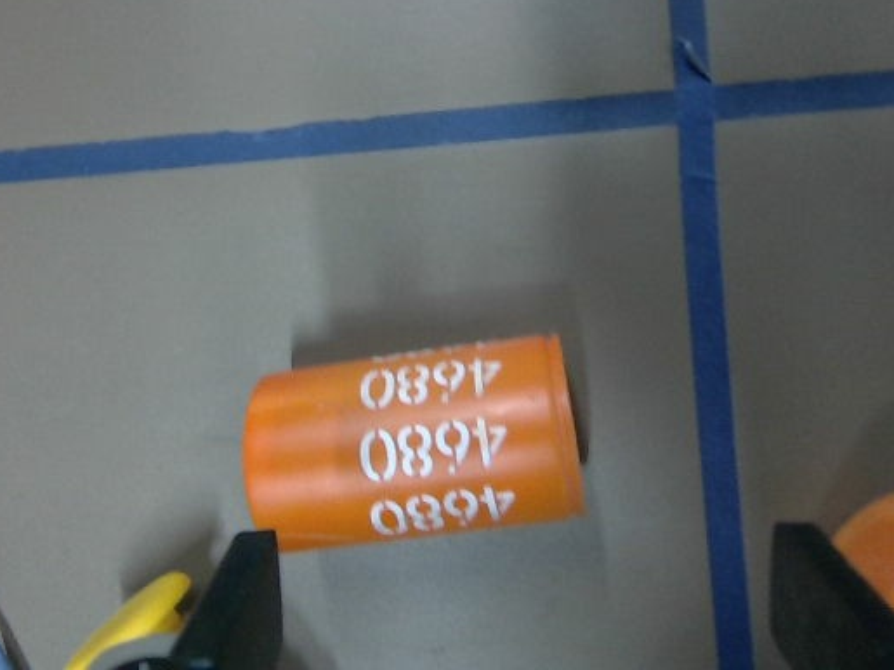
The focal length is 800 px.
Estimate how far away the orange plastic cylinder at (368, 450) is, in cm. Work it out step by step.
Actual span ≈ 8.0 cm
Edges: (243, 467), (573, 424)
Span in pixels = √((573 − 243)² + (467 − 424)²) = 333 px
Distance from the camera = focal length × actual span ÷ span in pixels = 800 × 8.0 ÷ 333 = 19.2 cm
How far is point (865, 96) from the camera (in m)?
0.22
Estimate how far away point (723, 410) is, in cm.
22.5
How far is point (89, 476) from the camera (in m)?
0.24
